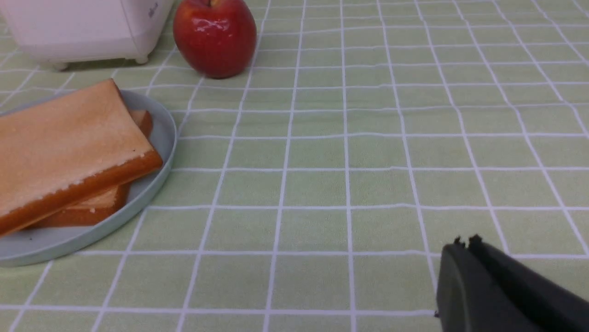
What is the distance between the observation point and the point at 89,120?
320 millimetres

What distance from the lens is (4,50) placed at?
19.92 inches

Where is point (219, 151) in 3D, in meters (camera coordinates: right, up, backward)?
(-0.069, 0.018, -0.342)

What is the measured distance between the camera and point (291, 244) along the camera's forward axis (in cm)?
26.9

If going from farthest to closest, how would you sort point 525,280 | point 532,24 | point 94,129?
point 532,24 > point 94,129 > point 525,280

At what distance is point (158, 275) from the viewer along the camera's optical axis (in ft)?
0.849

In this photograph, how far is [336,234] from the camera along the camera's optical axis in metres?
0.273

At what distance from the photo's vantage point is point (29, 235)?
0.288m

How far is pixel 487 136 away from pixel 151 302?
27.2cm

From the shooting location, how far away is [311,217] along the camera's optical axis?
11.19 inches

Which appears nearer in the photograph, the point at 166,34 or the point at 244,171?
the point at 244,171

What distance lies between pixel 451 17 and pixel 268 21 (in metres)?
0.219

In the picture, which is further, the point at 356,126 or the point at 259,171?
the point at 356,126

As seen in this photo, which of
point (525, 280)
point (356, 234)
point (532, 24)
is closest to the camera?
point (525, 280)

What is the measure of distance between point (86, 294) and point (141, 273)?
0.033m

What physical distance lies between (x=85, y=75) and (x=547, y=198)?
443mm

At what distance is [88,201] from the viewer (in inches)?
11.04

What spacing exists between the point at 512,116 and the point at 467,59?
0.324 ft

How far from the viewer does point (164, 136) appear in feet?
1.157

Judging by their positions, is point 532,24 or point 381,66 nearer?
point 381,66

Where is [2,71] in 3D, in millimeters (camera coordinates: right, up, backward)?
(-336, 115, -467)

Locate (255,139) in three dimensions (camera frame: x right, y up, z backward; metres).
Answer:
(-0.041, 0.029, -0.351)

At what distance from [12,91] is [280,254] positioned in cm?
35.9
